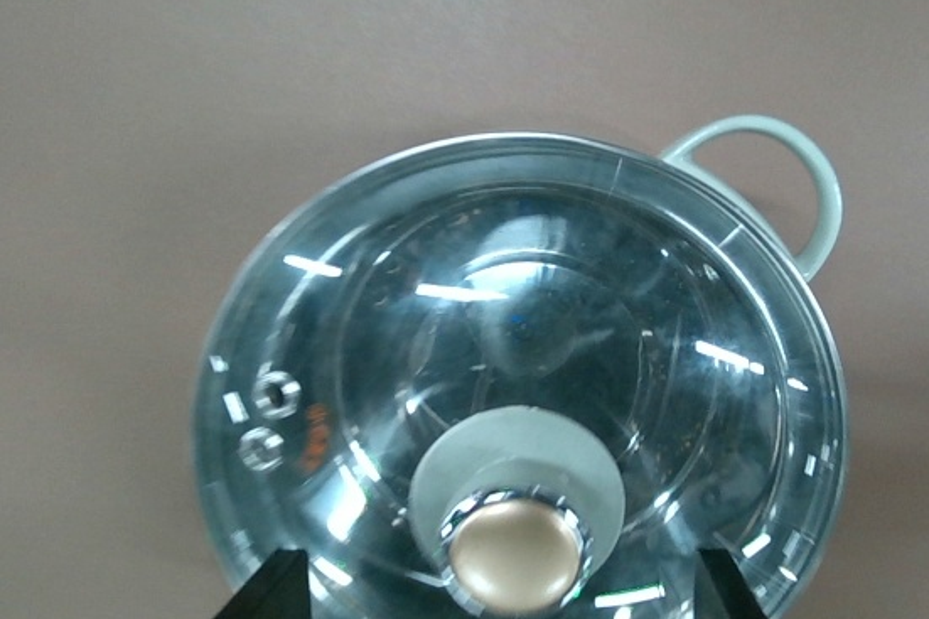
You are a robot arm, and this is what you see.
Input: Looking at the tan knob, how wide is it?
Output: Around 3.6 cm
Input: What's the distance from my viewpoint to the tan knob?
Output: Around 17.8 cm
